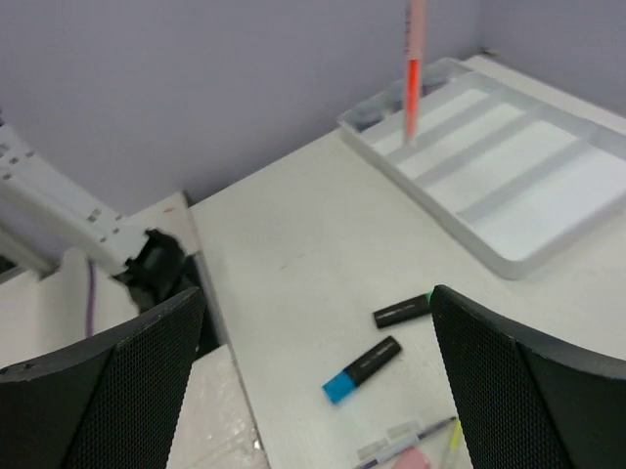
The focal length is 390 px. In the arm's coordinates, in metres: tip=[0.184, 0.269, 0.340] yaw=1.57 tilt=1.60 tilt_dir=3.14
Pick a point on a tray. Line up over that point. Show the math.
Tray: pixel (509, 263)
Spot straight below the gripper: (411, 463)
Error right in the picture: about 0.148 m
Error up in the picture: about 0.197 m
Picture right, in the arm's axes = (cos(yaw), sin(yaw)) = (cos(1.57), sin(1.57)) = (0.001, 1.000)
Picture up, in the arm's axes = (-sin(yaw), cos(yaw)) = (-1.000, 0.001)
Move = error right * picture right + error up * picture up = 0.148 * (0.001, 1.000) + 0.197 * (-1.000, 0.001) = (-0.197, 0.148) m
New position = tip + move = (0.184, 0.269) + (-0.197, 0.148) = (-0.013, 0.417) m
Length of the move = sqrt((-0.197)^2 + 0.148^2) = 0.246 m
Lined up to begin with (within 0.02 m)? 0.246 >= 0.02, so no
